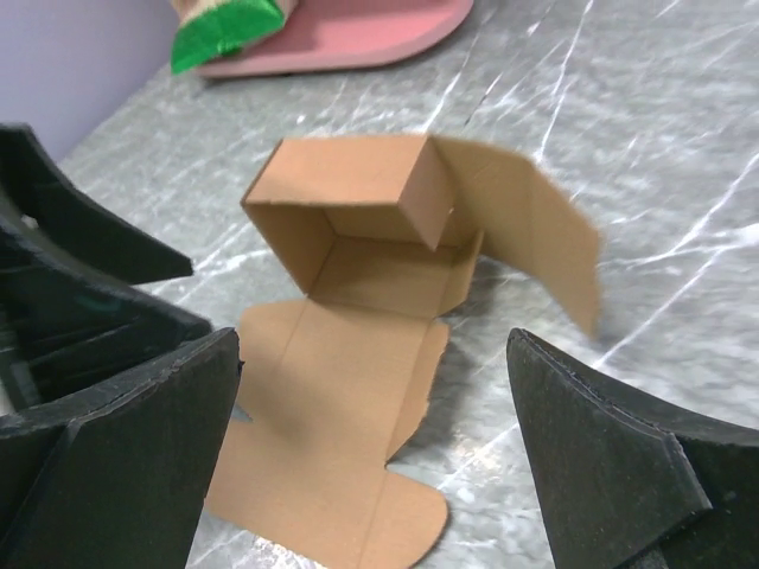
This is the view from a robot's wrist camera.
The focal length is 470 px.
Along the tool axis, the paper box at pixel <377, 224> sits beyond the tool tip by 18 centimeters.
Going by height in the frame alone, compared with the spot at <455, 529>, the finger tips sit higher.
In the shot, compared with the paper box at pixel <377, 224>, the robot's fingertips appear lower.
